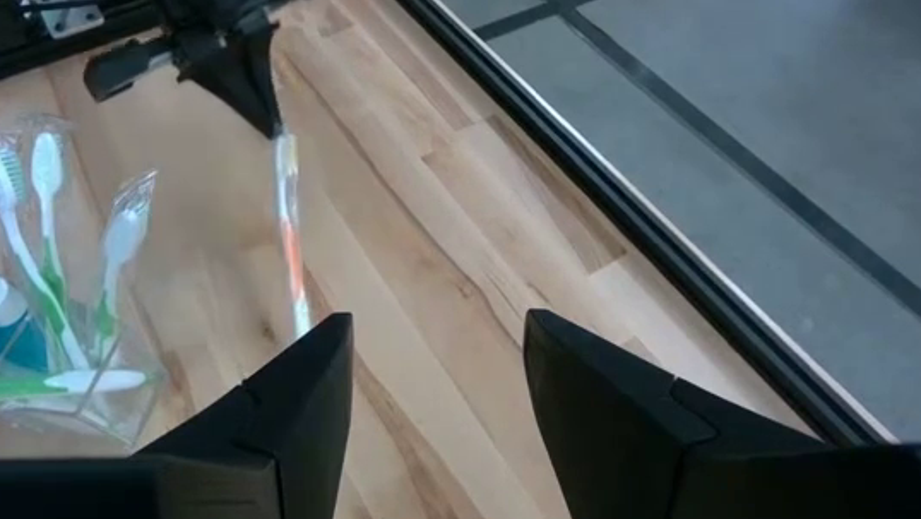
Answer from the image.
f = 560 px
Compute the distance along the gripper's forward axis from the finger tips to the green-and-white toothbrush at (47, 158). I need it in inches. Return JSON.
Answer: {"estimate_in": 7.2}
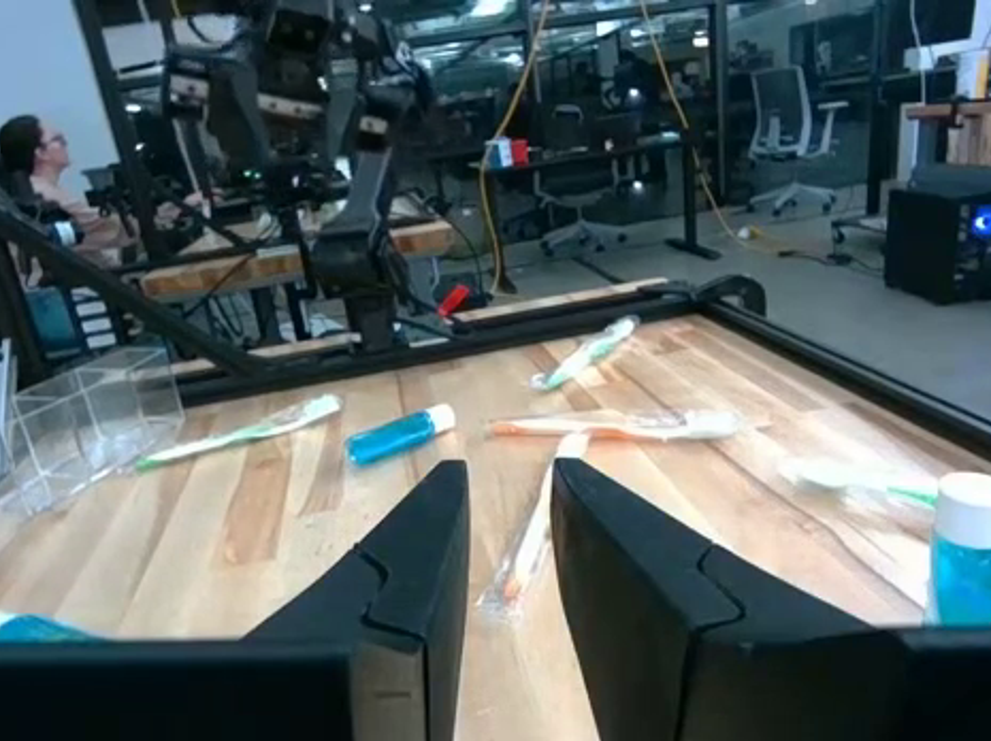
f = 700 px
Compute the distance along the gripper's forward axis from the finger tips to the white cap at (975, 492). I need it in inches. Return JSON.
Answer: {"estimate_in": 4.9}
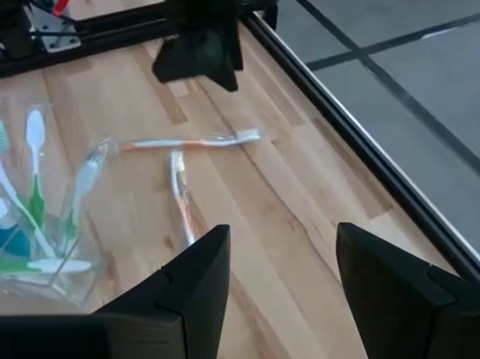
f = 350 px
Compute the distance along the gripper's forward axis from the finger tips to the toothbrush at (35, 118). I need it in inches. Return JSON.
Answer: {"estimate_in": 7.3}
